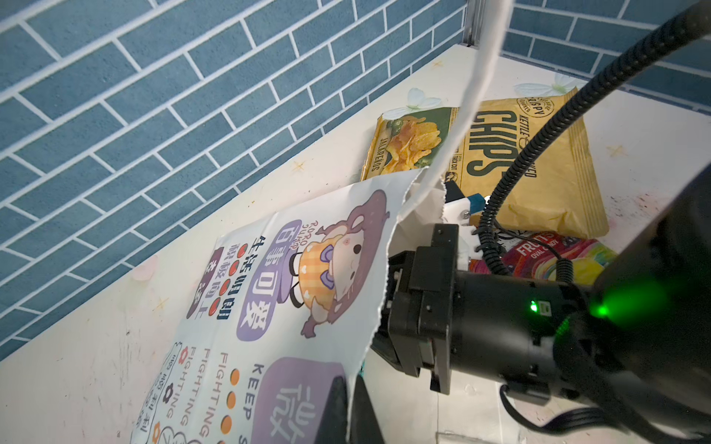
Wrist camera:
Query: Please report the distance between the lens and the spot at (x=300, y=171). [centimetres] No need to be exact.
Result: Roughly 48 centimetres
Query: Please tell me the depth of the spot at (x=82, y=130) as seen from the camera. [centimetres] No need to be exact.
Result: Roughly 34 centimetres
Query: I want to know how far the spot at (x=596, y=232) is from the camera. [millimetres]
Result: Roughly 243 millimetres
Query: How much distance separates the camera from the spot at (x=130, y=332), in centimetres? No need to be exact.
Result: Roughly 40 centimetres
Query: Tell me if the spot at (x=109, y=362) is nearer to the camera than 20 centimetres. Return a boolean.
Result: False
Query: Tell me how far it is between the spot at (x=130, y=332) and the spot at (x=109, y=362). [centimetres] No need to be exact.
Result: Roughly 4 centimetres
